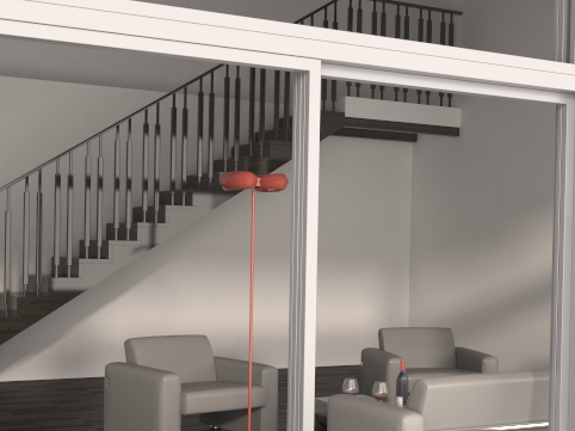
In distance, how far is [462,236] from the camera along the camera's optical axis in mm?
11857

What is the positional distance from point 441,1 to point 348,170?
2.25m

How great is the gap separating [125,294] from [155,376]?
4.26 metres

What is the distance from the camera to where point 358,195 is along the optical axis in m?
12.5

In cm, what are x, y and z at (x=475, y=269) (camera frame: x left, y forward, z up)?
(-209, 1161, -59)

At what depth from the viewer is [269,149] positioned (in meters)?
10.9

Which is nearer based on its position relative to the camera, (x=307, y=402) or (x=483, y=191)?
(x=307, y=402)

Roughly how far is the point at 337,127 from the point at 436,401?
6.07 metres

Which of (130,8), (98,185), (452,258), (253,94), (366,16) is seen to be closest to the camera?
(130,8)

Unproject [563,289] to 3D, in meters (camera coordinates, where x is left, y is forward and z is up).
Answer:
(-1.43, 5.38, -0.38)

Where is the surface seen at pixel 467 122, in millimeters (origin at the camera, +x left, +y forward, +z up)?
(-2025, 11852, 1051)

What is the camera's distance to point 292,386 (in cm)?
471

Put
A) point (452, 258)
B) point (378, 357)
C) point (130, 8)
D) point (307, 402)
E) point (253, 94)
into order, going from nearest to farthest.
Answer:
point (130, 8) → point (307, 402) → point (378, 357) → point (253, 94) → point (452, 258)

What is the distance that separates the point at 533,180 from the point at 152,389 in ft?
17.2

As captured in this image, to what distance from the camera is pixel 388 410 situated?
5.57 meters

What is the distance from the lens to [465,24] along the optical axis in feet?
39.2

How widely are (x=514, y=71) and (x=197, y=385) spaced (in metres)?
3.44

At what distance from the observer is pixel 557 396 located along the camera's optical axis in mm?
5384

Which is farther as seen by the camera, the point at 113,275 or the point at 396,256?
the point at 396,256

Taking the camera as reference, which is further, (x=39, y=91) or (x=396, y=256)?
(x=396, y=256)

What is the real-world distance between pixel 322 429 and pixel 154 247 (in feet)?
15.1

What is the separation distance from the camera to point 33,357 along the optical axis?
35.6ft

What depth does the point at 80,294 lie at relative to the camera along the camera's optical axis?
11.1 metres
